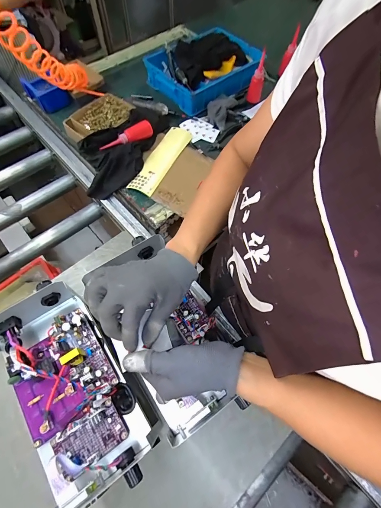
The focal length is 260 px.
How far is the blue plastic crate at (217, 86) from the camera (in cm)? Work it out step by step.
Edges: (160, 92), (259, 49)
Actual size ≈ 39.6 cm
Size in pixels = sqrt((259 - 160)^2 + (92 - 49)^2) = 108 px
Depth = focal length * actual size / size in pixels = 260 * 39.6 / 108 = 95.3 cm
